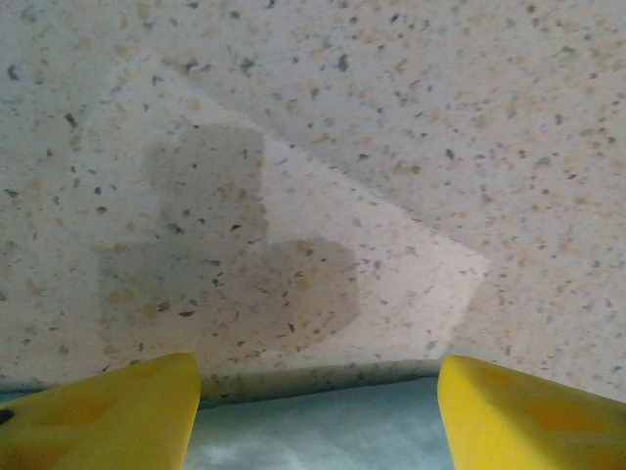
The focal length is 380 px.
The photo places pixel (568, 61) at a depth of 12.7 cm.
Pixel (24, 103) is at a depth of 9.0 cm.
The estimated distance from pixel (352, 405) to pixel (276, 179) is 7.3 cm.
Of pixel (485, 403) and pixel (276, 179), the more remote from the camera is pixel (276, 179).
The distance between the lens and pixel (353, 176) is 11.4 cm.
